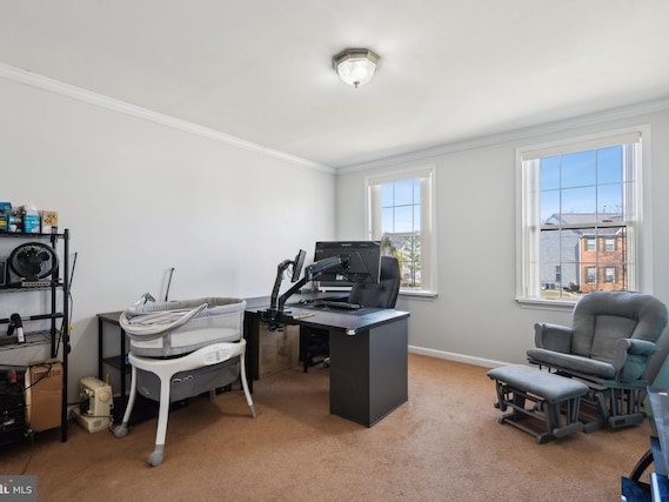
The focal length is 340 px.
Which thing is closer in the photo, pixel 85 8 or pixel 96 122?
pixel 85 8

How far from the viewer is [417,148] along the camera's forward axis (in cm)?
427

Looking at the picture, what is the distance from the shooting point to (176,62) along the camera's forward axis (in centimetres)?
233

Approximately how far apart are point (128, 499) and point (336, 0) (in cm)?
278

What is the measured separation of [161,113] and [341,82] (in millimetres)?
1726

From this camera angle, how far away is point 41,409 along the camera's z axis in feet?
7.29

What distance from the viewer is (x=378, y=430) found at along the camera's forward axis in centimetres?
246

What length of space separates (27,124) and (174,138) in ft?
3.56

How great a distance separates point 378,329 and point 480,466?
102 centimetres

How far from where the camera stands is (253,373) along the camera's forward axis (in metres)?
3.45

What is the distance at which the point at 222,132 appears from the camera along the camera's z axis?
366 cm

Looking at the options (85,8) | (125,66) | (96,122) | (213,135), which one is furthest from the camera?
(213,135)

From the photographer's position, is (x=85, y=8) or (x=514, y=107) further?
(x=514, y=107)

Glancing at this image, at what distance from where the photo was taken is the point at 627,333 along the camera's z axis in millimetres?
2757

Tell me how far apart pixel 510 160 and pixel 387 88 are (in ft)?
5.88

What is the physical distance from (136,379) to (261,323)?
1.29 metres

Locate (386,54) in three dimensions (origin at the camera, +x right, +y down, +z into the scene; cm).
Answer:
(34, -128, 225)

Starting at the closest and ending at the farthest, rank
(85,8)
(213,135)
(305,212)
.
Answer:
(85,8) < (213,135) < (305,212)

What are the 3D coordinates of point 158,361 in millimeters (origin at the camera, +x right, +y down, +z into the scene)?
(-1114, 697, 2169)

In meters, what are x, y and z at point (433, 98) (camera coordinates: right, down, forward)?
(0.83, -1.28, 2.89)

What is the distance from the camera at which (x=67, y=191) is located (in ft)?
8.72

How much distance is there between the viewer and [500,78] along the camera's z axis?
2569mm
